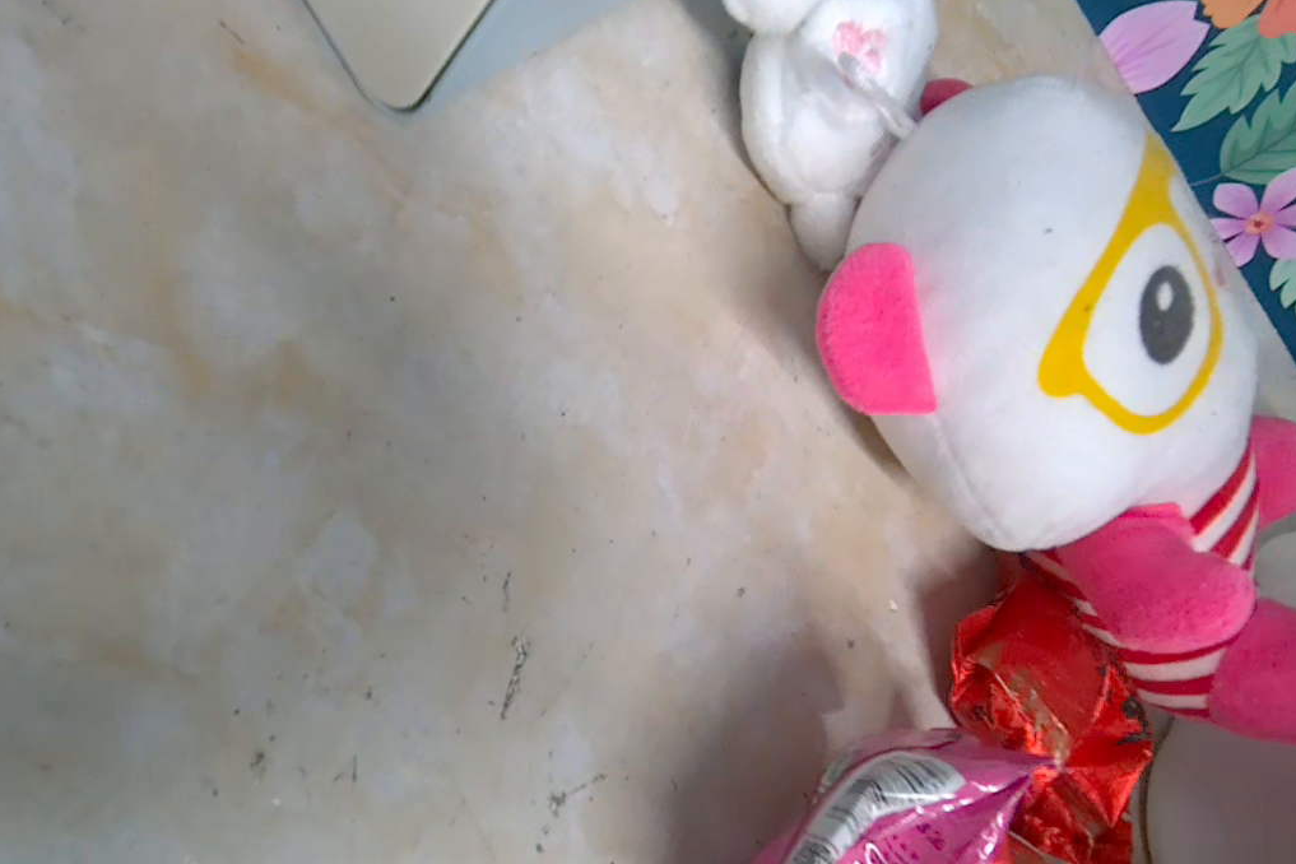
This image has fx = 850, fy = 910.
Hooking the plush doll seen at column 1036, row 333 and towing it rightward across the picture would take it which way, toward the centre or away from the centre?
Away from the centre.

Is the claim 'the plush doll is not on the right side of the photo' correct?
No.

